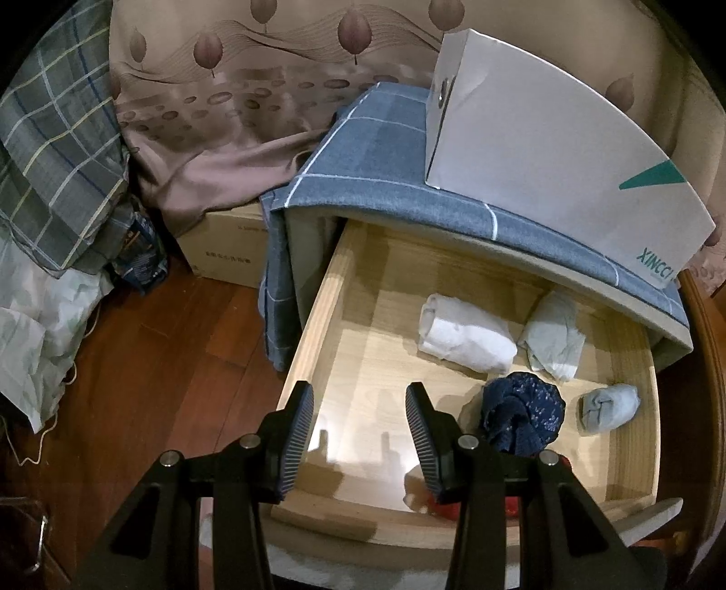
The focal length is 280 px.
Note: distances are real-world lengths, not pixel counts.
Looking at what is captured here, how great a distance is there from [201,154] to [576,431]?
0.808 meters

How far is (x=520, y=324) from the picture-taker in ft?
0.950

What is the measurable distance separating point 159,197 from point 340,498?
2.148ft

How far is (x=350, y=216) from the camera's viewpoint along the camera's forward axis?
15.6 cm

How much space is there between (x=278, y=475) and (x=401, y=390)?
0.610 ft

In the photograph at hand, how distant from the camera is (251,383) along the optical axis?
530 millimetres

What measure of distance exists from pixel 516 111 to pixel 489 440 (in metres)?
0.214

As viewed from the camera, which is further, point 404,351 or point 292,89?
point 292,89

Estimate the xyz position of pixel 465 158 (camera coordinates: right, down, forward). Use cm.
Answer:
(6.7, -9.7, 14.7)

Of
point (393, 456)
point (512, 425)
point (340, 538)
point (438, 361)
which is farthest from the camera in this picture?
point (438, 361)

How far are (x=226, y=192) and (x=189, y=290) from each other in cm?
31.2

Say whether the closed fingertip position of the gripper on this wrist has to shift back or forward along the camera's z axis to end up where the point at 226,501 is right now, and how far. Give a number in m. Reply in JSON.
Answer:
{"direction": "back", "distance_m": 0.080}

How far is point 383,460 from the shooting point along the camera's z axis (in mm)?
207

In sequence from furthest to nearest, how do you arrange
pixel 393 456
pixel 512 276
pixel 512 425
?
1. pixel 512 276
2. pixel 393 456
3. pixel 512 425

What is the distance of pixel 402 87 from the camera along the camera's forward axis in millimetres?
328

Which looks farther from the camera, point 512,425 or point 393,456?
point 393,456

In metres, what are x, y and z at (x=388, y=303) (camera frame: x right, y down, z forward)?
(0.030, -0.010, 0.286)

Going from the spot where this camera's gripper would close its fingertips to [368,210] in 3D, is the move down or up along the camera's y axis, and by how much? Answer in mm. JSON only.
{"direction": "up", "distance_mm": 92}

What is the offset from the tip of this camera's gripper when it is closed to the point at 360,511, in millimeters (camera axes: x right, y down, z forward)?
(1, 98, 23)

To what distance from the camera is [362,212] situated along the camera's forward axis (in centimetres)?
15.2

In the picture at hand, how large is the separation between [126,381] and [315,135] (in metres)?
0.692

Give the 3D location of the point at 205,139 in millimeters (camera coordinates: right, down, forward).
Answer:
(-333, -376, 452)

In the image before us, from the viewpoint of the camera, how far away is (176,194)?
17.43 inches

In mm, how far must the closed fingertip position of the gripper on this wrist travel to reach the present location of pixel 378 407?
112

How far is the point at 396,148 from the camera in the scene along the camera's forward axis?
19.7 cm

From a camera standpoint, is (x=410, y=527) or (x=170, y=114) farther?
(x=170, y=114)

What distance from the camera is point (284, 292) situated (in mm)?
246
